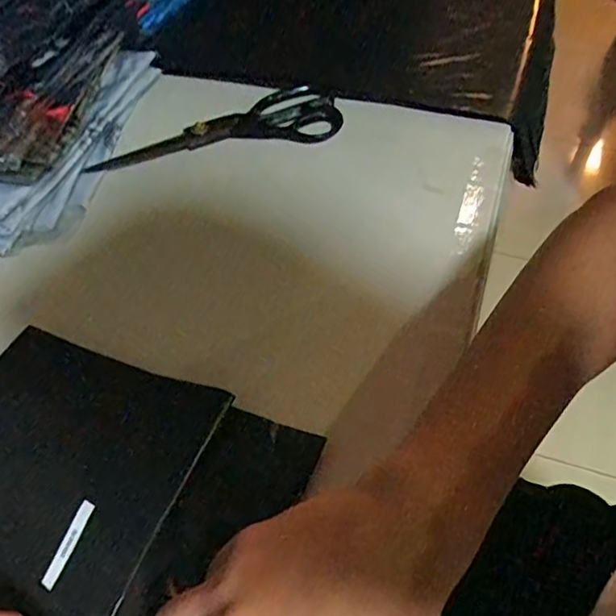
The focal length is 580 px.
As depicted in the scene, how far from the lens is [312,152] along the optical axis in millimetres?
523

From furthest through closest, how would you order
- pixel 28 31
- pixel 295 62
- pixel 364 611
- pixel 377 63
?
pixel 295 62, pixel 377 63, pixel 28 31, pixel 364 611

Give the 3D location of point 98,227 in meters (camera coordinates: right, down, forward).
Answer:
(-0.168, -0.065, 0.467)

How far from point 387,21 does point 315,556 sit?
81.0cm

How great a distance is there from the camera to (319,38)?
3.286 feet

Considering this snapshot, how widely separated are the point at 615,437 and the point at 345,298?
90.8cm

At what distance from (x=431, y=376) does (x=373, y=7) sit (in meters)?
0.702

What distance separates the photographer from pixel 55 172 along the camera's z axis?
1.510ft

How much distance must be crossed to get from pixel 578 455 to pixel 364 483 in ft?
3.353

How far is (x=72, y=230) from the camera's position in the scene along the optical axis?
0.469 m

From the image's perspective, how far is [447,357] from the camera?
37.5cm

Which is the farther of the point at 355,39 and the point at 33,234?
the point at 355,39

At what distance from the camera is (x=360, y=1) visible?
2.894 feet

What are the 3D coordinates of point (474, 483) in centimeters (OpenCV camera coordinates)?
(7.5, 7.9, 26.1)

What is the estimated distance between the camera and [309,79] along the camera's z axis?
1107 mm

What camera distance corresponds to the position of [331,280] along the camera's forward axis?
43.6cm

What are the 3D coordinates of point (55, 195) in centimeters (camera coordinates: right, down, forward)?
(-20.5, -9.1, 47.0)

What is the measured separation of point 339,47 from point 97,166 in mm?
622

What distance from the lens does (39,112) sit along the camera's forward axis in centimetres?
44.1

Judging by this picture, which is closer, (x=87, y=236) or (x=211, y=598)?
(x=211, y=598)

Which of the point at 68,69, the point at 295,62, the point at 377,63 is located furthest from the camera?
the point at 295,62

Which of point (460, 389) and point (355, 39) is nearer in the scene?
point (460, 389)

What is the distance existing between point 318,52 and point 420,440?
0.927 meters
